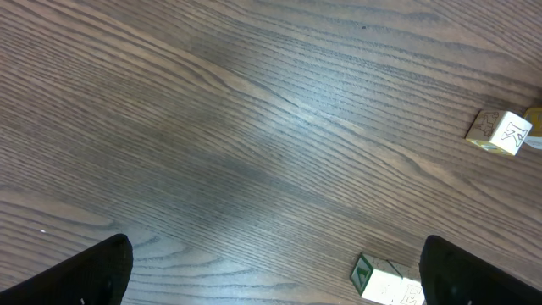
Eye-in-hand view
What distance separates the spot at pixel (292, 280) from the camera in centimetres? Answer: 27.3 centimeters.
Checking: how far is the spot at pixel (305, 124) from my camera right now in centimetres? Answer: 24.9 centimeters.
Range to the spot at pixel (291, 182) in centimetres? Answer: 25.6 centimeters.
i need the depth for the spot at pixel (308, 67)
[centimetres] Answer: 24.1 centimeters.
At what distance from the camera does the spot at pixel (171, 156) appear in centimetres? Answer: 24.1 centimeters.
